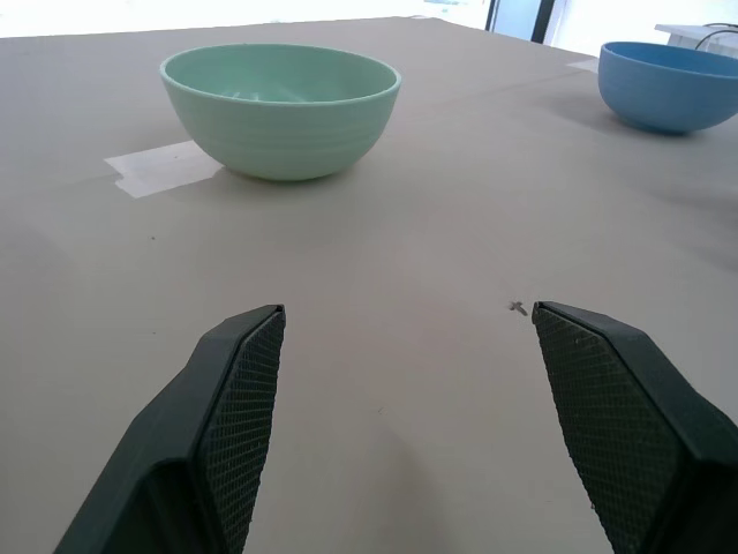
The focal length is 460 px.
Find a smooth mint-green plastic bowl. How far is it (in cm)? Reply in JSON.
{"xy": [311, 126], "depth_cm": 23.1}
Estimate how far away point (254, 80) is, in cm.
32.4
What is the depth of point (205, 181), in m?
0.277
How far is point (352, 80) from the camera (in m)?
0.318
